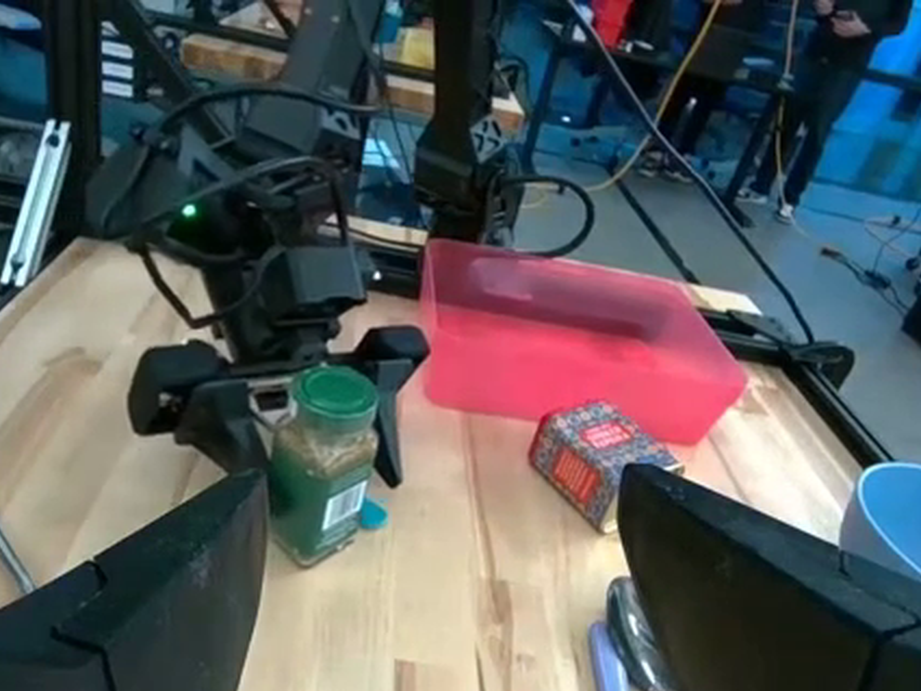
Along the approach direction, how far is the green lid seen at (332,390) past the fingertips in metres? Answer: 0.237 metres.
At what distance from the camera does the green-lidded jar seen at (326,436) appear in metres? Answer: 0.352 metres.
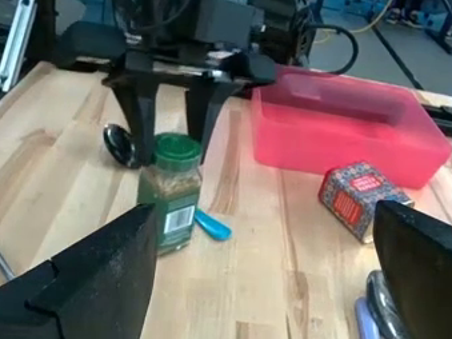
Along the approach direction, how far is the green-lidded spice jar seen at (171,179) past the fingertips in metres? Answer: 0.221 metres.
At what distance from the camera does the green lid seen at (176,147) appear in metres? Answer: 0.357 metres.
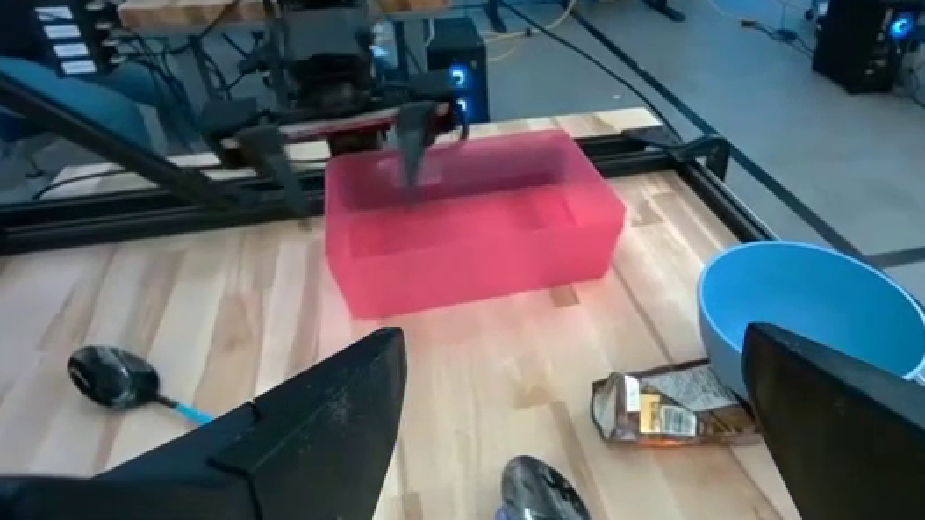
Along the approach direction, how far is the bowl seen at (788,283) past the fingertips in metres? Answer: 0.319 metres.
